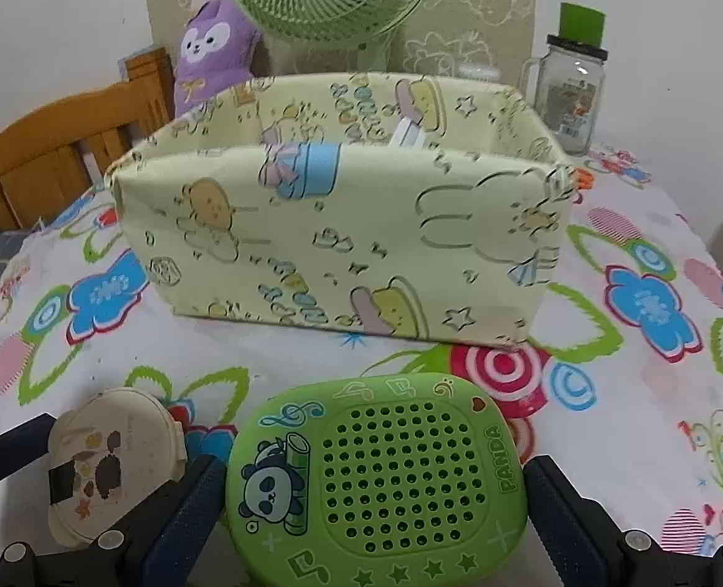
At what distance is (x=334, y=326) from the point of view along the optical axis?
0.18 metres

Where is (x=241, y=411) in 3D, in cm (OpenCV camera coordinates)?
(-5.4, 5.1, 16.1)

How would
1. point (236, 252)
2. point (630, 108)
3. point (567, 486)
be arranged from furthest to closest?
point (630, 108) → point (236, 252) → point (567, 486)

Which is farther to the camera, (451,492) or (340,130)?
(340,130)

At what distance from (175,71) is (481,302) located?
66.1 cm

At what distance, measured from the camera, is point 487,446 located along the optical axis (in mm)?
106

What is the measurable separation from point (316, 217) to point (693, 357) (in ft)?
0.75

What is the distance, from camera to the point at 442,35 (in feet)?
1.46

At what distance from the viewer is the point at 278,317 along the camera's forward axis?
187 millimetres

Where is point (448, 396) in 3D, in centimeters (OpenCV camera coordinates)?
(2.9, 3.3, 12.1)

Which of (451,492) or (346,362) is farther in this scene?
(346,362)

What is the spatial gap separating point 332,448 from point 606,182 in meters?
0.39

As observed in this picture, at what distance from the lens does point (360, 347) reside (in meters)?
0.18

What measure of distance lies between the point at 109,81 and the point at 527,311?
0.80m

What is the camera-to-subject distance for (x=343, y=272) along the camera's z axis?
0.513ft

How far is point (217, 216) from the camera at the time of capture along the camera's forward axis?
0.473 feet

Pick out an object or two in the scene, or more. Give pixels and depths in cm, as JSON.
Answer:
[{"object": "pale yellow fabric storage box", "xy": [340, 233], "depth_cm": 14.3}]

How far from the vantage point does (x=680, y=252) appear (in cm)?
24.9
